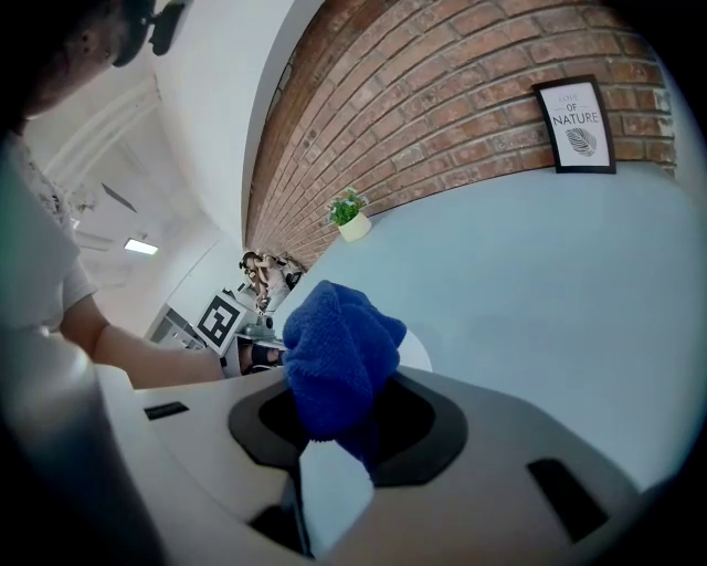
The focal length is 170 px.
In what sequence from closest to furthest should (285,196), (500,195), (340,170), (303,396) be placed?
(303,396), (500,195), (340,170), (285,196)

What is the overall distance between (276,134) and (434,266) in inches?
36.78

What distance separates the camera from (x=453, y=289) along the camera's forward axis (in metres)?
0.244

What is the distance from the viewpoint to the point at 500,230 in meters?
0.240

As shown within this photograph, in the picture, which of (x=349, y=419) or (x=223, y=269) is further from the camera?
(x=223, y=269)

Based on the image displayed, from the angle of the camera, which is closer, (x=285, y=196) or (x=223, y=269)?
(x=285, y=196)

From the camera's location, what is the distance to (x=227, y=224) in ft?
8.293

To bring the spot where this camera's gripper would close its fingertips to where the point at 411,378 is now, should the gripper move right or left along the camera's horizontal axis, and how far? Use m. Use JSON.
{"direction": "right", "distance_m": 0.037}

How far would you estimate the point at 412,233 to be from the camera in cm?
42.8

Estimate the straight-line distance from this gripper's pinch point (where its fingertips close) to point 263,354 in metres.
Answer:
0.127

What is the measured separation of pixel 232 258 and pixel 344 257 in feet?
15.065

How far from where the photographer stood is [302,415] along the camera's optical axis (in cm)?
6.3

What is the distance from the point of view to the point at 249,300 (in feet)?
13.332

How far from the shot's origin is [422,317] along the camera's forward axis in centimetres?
25.0

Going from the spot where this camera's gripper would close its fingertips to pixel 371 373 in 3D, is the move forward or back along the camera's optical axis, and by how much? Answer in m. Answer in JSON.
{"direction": "back", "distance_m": 0.031}

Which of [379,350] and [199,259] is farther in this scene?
[199,259]

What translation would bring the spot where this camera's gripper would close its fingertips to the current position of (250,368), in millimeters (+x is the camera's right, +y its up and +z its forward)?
(-118, -52, 63)

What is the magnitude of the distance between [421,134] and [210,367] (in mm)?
677

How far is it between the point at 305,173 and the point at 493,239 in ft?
2.861

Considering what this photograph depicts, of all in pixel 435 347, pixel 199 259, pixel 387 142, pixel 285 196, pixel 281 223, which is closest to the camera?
pixel 435 347

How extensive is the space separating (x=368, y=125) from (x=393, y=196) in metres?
0.271

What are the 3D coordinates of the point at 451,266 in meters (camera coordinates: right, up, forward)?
(0.175, 0.026, 0.275)

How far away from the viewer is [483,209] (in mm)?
303

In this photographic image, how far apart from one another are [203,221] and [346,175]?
4896 millimetres

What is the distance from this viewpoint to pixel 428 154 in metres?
0.406

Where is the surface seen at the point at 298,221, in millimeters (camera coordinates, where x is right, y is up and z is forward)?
(-429, 470, 1236)

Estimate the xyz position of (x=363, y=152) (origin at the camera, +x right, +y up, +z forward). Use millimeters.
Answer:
(38, 468, 515)
